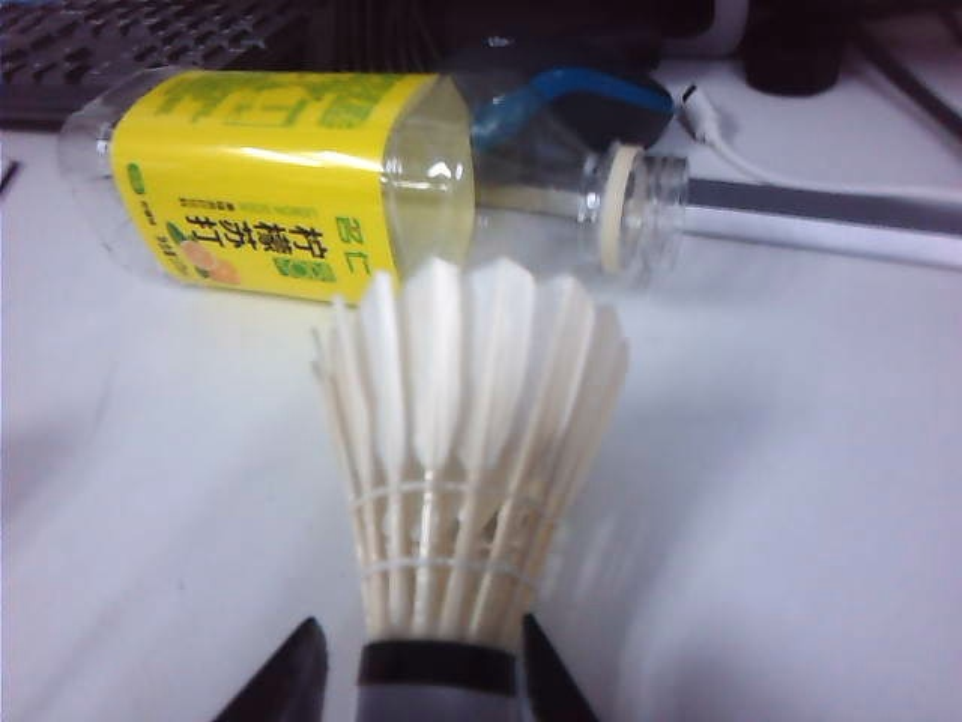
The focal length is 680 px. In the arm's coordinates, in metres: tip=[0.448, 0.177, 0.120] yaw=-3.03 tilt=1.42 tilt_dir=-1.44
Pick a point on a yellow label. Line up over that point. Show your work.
Yellow label: at (257, 181)
Going straight down, the gripper lands at: (426, 627)
Gap right in the image ≈ -0.050 m
Gap up in the image ≈ 0.112 m
Image right, in the arm's axes = (cos(yaw), sin(yaw)) = (cos(-3.03), sin(-3.03)) = (-0.994, -0.111)
Image up, in the arm's axes = (-sin(yaw), cos(yaw)) = (0.111, -0.994)
Move = gap right × image right + gap up × image up = -0.050 × (-0.994, -0.111) + 0.112 × (0.111, -0.994) = (0.062, -0.106) m
Target = tip + move = (0.448, 0.177) + (0.062, -0.106) = (0.510, 0.071) m
Distance to move = √(0.062² + (-0.106)²) = 0.123 m
Lined up before moving (within 0.02 m)? 0.123 ≥ 0.02, so no
